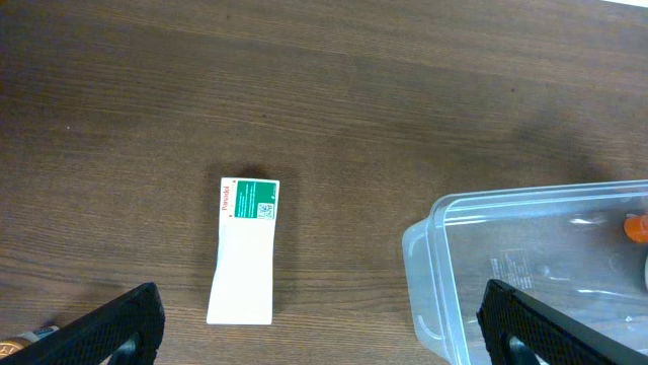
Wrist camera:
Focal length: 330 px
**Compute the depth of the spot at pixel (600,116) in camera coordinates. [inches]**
15.8 in

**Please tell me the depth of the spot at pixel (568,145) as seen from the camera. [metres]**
0.383 m

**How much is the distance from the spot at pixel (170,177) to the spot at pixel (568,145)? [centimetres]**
44.1 cm

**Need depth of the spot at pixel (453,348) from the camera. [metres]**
0.208 m

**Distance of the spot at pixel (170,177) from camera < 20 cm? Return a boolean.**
false

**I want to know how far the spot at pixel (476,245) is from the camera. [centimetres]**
33.1 cm

